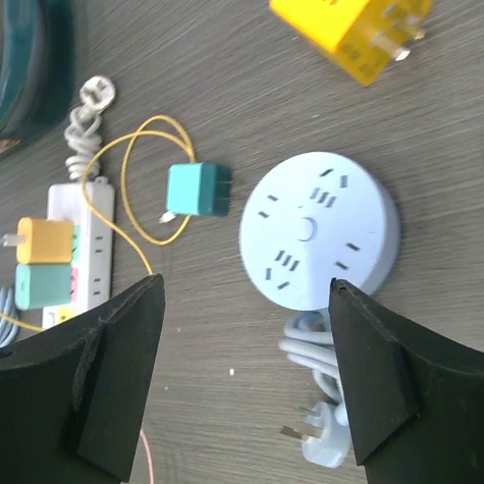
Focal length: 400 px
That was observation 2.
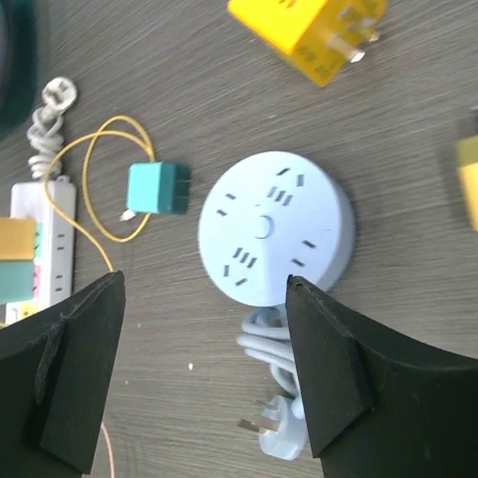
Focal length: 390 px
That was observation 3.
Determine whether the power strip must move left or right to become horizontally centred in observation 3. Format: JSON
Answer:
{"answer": "right"}
